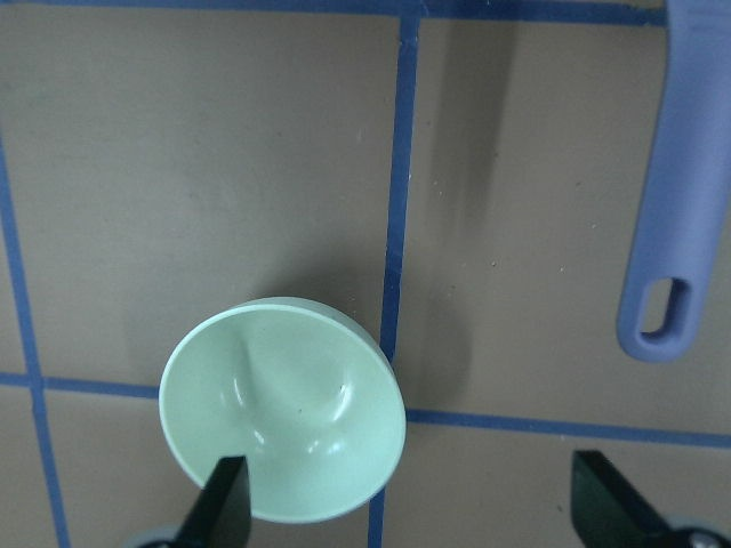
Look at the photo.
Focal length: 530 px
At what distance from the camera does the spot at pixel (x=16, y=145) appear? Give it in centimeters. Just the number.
30.5

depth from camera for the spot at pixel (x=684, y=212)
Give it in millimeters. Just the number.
189

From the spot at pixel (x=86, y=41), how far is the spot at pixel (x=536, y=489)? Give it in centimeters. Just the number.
37.9

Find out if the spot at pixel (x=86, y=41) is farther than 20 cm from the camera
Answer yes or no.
Yes

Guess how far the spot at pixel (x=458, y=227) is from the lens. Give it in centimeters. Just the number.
29.7

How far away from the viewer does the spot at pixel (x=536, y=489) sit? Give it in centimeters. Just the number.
34.9

